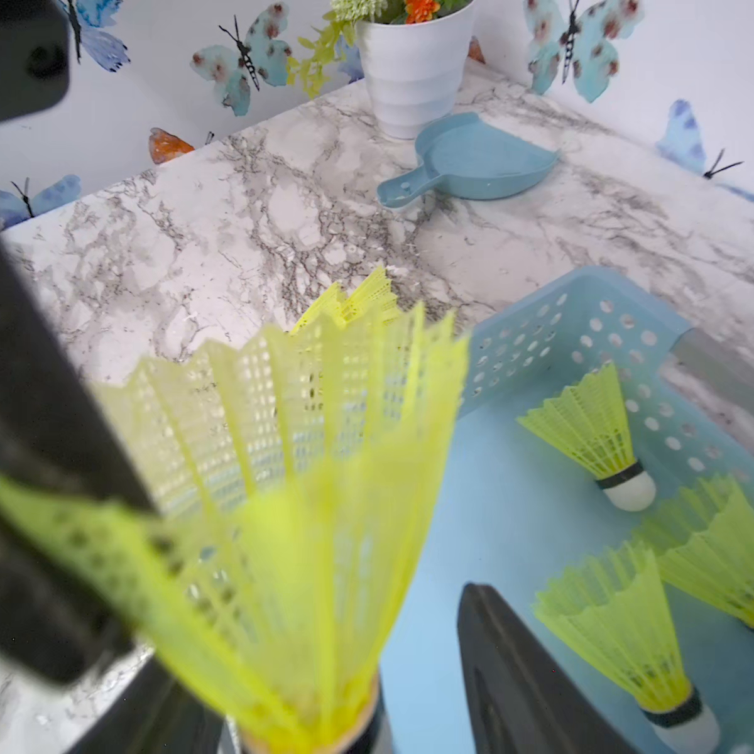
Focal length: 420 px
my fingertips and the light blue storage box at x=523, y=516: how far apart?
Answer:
approximately 0.207 m
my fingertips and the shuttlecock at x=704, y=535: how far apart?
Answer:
approximately 0.205 m
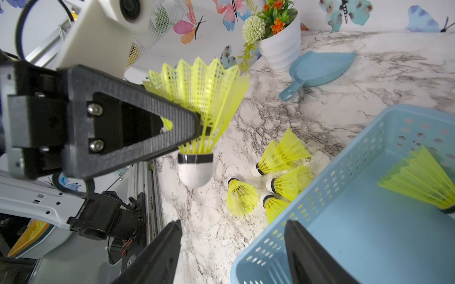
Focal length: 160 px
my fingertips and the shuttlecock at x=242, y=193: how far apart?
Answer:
approximately 0.210 m
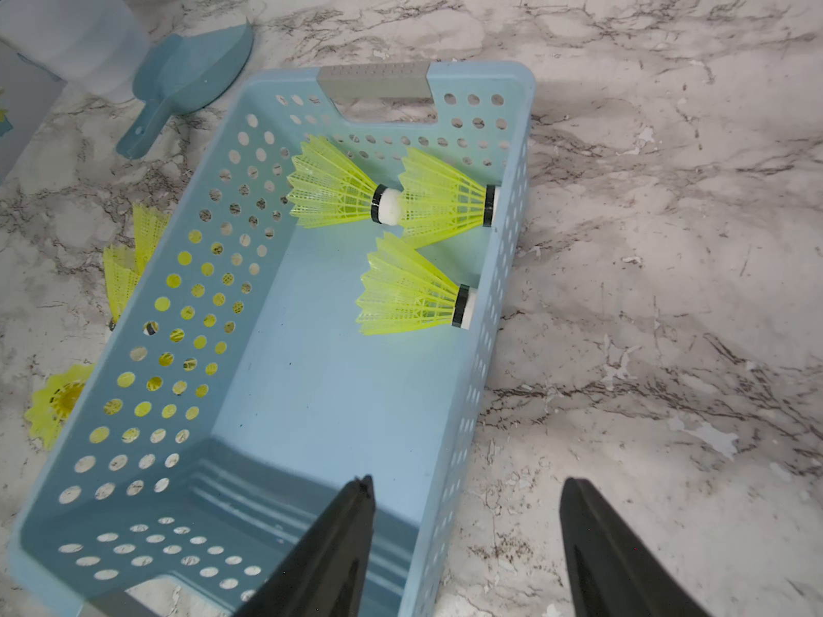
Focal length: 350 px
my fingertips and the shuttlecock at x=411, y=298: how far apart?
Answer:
approximately 0.124 m
